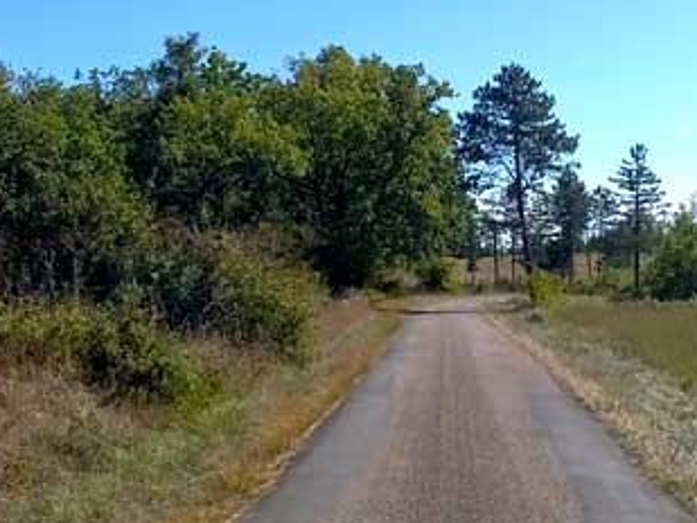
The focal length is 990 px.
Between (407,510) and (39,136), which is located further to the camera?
(39,136)

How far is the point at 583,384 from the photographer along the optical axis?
20747 mm

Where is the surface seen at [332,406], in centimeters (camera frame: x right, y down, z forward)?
(-28, 251, 1737)

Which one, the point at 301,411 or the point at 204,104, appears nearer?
the point at 301,411

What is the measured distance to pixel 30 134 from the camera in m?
23.7

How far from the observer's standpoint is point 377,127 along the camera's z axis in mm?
56014

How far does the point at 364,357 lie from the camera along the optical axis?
27.2m

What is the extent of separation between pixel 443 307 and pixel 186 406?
49.6 m

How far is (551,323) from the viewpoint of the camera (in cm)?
4549

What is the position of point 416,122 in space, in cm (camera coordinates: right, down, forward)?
(389, -800, 5671)

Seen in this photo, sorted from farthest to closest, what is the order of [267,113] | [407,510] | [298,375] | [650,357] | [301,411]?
[267,113], [650,357], [298,375], [301,411], [407,510]

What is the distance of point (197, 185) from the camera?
3582cm

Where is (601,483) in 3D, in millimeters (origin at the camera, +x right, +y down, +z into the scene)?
(2690, 2358, 10825)

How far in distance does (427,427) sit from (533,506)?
5.06 meters

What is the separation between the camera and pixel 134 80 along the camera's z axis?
3947 centimetres

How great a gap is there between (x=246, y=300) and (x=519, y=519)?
1382 centimetres

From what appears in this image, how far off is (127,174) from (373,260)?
2503 cm

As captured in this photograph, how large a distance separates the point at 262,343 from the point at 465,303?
49.9m

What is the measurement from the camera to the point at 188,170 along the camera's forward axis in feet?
116

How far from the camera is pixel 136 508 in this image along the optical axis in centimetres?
929

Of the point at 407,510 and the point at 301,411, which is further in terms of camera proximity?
the point at 301,411

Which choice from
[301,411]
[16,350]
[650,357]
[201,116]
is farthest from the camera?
[201,116]

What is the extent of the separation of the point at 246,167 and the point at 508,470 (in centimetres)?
2825
